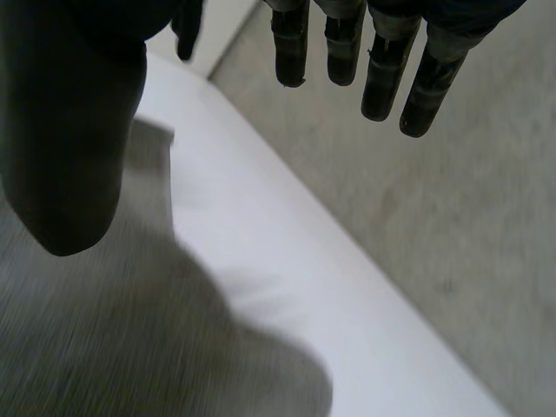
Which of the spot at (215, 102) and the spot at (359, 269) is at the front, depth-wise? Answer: That would be the spot at (359, 269).
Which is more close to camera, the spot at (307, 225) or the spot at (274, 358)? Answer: Pretty sure it's the spot at (274, 358).
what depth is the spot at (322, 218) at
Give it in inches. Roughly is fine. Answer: Looks like 27 in.
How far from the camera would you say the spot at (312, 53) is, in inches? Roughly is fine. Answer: Looks like 31 in.
